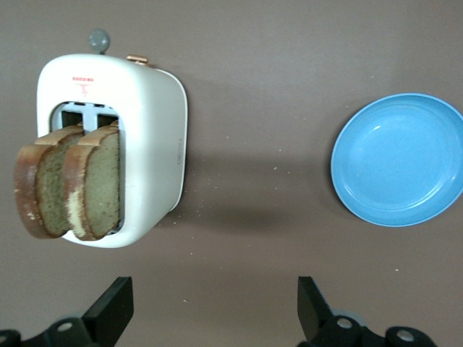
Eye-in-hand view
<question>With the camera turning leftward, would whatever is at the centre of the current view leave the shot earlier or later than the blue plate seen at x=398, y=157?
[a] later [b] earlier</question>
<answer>[a] later</answer>
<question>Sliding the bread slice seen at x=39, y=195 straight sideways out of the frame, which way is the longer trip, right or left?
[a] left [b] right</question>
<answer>[b] right</answer>
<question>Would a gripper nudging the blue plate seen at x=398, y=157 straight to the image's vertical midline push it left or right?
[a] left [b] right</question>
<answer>[a] left</answer>
